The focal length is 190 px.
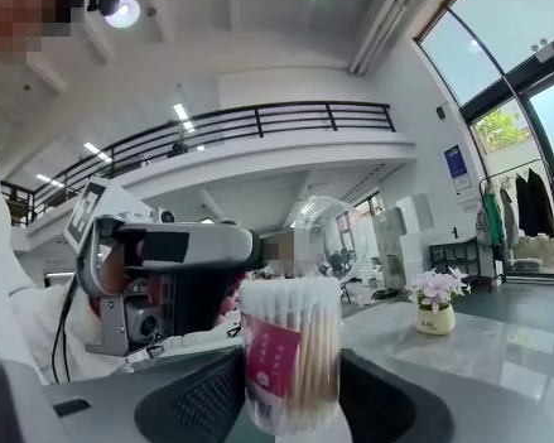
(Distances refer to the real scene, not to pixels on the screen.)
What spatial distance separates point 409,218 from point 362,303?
1930mm

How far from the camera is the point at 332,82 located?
3.462m

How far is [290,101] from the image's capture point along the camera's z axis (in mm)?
3253

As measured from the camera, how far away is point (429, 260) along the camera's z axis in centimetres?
253.2

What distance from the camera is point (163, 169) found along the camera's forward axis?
2.552m

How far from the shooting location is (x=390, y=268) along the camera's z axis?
342.0 centimetres

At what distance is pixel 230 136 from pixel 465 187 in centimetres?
361.3

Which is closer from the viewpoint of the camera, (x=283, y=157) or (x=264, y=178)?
(x=283, y=157)

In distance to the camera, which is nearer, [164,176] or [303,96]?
[164,176]

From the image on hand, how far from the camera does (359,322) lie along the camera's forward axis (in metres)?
0.650

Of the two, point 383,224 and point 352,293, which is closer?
point 383,224

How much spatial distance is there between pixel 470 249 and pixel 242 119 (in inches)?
157.74

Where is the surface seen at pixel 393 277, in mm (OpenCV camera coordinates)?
(2351, 1058, 3334)

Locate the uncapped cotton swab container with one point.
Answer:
[293, 355]

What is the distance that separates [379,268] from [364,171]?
2445mm

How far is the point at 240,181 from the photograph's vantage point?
114.19 inches

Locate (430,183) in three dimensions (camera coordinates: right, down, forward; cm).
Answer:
(258.4, -75.7, 271.9)

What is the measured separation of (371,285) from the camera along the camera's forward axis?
4469mm
